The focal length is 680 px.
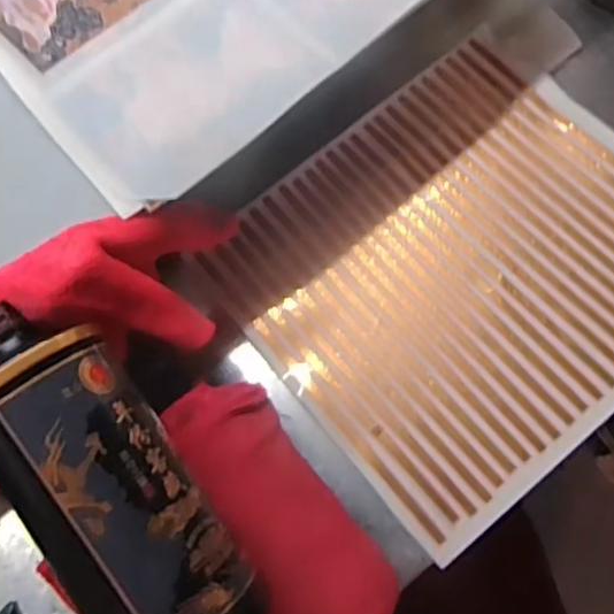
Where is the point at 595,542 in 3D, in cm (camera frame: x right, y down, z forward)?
(41.9, 34.2, 99.9)

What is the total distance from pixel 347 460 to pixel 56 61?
1.000 ft

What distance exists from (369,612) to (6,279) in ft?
0.85

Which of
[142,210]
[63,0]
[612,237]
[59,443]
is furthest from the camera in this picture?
[612,237]

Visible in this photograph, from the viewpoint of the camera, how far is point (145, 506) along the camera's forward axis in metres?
0.31

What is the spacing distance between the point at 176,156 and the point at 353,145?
17.4 centimetres

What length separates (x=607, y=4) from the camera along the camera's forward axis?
0.54 m

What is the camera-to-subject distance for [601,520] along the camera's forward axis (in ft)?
3.26

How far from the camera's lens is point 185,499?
1.061 feet

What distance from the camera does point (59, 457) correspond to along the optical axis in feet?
1.00

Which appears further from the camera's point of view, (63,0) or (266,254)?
(266,254)

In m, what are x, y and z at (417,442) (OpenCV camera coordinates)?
(0.071, 0.087, 0.437)

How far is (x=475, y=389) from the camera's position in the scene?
449mm

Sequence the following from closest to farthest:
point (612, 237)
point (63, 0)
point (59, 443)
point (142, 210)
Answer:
1. point (59, 443)
2. point (142, 210)
3. point (63, 0)
4. point (612, 237)

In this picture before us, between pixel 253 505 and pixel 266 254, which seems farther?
pixel 266 254

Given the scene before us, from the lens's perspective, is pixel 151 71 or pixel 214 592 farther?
pixel 151 71

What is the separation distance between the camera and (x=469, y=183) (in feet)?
1.63

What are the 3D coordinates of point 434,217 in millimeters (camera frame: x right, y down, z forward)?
(92, -65, 489)

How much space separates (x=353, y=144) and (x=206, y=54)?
14.8cm

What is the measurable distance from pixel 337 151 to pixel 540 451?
10.07 inches

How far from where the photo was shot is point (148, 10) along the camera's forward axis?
0.41 meters

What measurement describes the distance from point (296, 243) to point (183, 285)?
3.42 inches

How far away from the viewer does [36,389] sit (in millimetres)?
307
